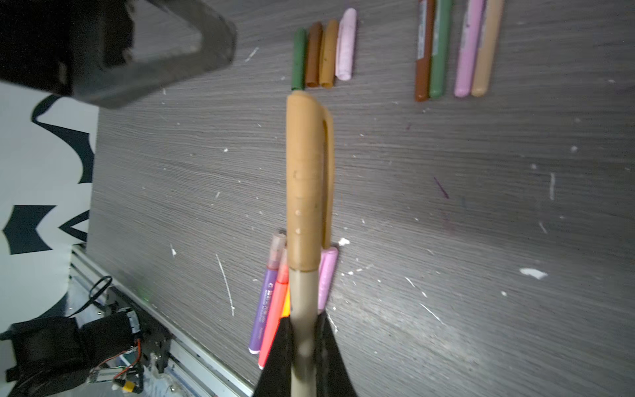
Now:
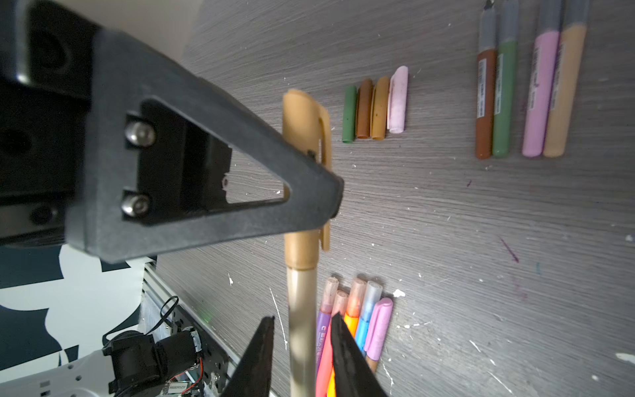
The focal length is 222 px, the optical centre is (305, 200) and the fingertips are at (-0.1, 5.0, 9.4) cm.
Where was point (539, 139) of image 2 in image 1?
[468, 78]
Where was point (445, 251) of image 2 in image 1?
[386, 194]
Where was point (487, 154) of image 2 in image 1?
[425, 95]
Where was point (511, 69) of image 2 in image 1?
[447, 11]
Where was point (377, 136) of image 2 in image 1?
[326, 82]
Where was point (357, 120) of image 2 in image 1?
[306, 66]
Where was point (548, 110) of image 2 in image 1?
[476, 49]
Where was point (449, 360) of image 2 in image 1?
[387, 299]
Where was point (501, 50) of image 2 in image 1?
out of view
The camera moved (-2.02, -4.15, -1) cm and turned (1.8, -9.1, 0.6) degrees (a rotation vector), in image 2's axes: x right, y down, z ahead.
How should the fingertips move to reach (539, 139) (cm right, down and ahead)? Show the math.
Same point in image 1: (468, 78)
Lens distortion: small
With the camera's turn undone = (468, 78) rotated by (-1.8, 9.1, -0.6) degrees = (525, 68)
Disparity in y = 68 − 139 = -71 px
Pixels from centre = 68 − 200 = -132 px
Depth = (focal length × move down − pixels from centre × move ahead) / disparity = (222 × (-4.15) − (-132) × (-1)) / (-71) = (-921.3 − 132) / (-71) = -1053.3 / (-71) = 14.8 cm
Right of the camera ≈ 15.7 cm
Down from the camera ≈ -3.8 cm
From the fingertips = (right, down, depth) − fingertips = (15.7, -3.8, 14.8) − (-0.1, 5.0, 9.4) = (15.8, -8.8, 5.4) cm
Is that point where the fingertips would close? no
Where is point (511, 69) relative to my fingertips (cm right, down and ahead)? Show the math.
Same point in image 1: (447, 11)
Lens distortion: small
With the camera's turn undone = (447, 11) rotated by (-1.8, 9.1, -0.6) degrees = (495, -1)
Disparity in y = -1 − 69 = -70 px
Pixels from centre = -1 − 200 = -201 px
Depth = (focal length × move down − pixels from centre × move ahead) / disparity = (222 × (-4.15) − (-201) × (-1)) / (-70) = (-921.3 − 201) / (-70) = -1122.3 / (-70) = 16.0 cm
Right of the camera ≈ 14.9 cm
Down from the camera ≈ -8.9 cm
From the fingertips = (right, down, depth) − fingertips = (14.9, -8.9, 16.0) − (-0.1, 5.0, 9.4) = (15.0, -13.9, 6.6) cm
Is that point where the fingertips would close? no
